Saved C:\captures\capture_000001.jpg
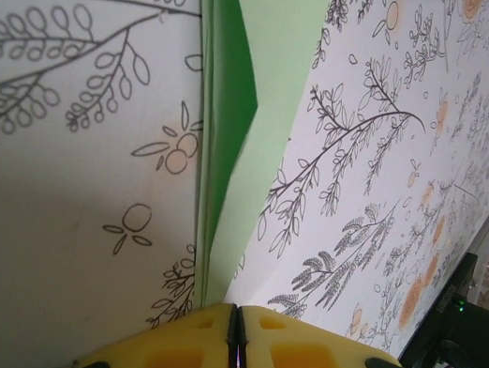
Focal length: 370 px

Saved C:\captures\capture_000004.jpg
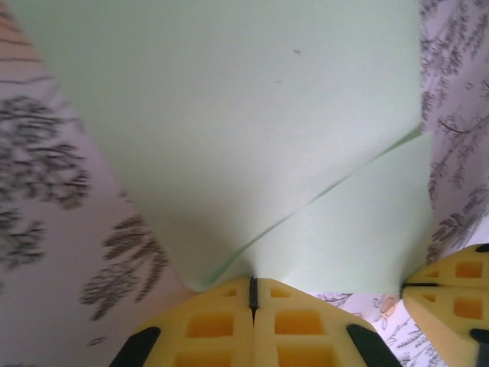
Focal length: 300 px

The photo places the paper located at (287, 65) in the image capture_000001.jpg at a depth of 9 cm.
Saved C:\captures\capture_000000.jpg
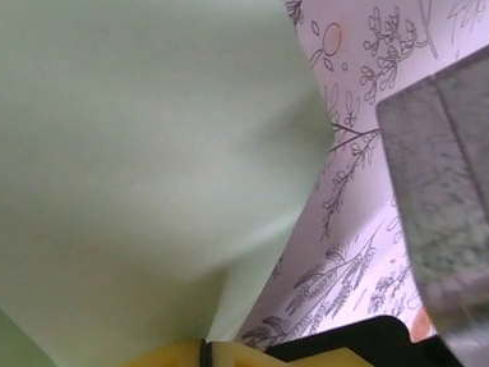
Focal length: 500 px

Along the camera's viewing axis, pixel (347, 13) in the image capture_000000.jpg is 14 cm out.
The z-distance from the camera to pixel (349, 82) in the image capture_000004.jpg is 9 cm.
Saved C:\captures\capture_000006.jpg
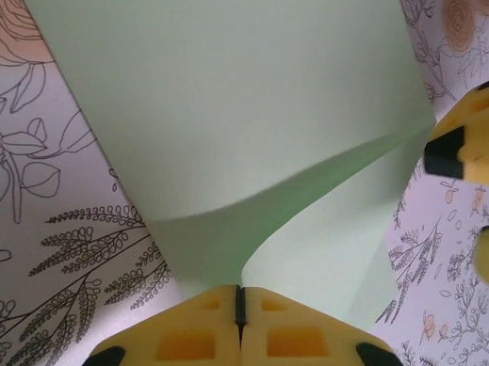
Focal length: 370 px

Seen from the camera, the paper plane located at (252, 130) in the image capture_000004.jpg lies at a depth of 8 cm.
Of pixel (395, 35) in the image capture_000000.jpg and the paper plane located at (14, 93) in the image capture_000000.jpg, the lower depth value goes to the paper plane located at (14, 93) in the image capture_000000.jpg.
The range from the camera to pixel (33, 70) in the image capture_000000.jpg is 7 cm.
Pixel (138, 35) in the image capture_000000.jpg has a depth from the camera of 8 cm.
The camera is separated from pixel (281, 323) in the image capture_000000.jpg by 16 cm.
